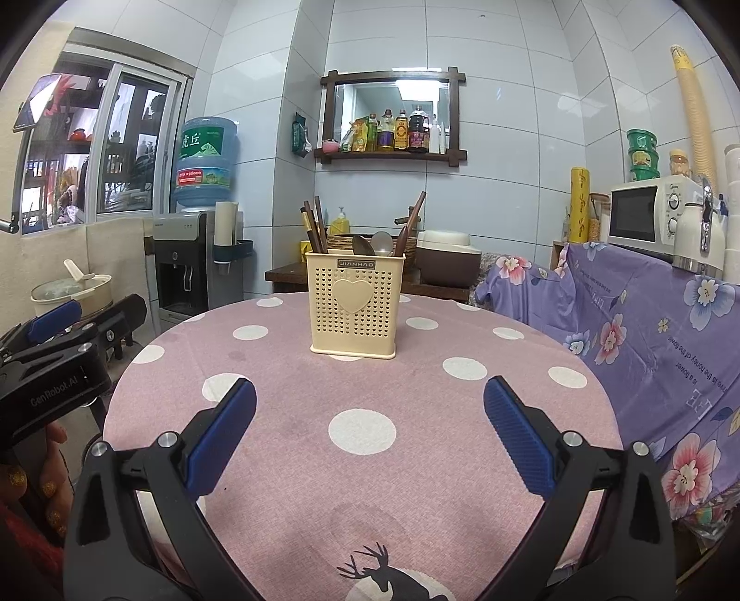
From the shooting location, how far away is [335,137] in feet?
4.504

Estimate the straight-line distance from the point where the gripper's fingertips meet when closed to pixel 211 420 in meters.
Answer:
0.075

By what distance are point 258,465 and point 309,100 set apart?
5.117 ft

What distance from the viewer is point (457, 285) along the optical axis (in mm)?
951

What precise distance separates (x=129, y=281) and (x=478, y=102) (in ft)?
6.068

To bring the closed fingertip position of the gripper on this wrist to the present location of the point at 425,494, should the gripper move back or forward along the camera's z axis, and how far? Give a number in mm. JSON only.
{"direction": "forward", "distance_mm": 59}

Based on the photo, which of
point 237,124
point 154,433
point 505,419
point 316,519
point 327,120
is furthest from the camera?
point 327,120

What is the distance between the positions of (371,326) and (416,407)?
0.486ft

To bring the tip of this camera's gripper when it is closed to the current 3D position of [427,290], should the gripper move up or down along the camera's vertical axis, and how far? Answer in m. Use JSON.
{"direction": "up", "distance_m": 0.066}

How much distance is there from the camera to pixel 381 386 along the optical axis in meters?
0.353

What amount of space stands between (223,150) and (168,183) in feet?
1.183

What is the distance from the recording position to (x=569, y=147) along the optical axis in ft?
3.524

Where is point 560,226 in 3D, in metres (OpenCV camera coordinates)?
(0.995, -0.377, 1.205)

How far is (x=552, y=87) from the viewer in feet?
3.244

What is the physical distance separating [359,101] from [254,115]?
0.596m

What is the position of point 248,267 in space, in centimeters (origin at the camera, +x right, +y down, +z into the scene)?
(-54.6, -13.9, 120.0)

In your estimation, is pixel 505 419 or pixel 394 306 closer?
pixel 505 419

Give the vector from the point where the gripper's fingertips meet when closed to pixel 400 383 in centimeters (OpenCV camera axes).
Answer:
(4.0, 7.5, 23.3)

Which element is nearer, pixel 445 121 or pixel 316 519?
pixel 316 519

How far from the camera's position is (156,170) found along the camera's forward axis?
0.927 meters

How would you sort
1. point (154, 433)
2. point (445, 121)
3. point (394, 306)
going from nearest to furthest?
point (154, 433)
point (394, 306)
point (445, 121)

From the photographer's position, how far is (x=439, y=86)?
1167 mm

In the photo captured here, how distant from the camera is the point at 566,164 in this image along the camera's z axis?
3.633ft

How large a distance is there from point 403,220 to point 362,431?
114.0cm

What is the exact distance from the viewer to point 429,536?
147mm

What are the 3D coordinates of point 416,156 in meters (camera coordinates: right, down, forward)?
(0.224, -0.681, 1.235)

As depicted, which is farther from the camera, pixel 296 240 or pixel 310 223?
pixel 296 240
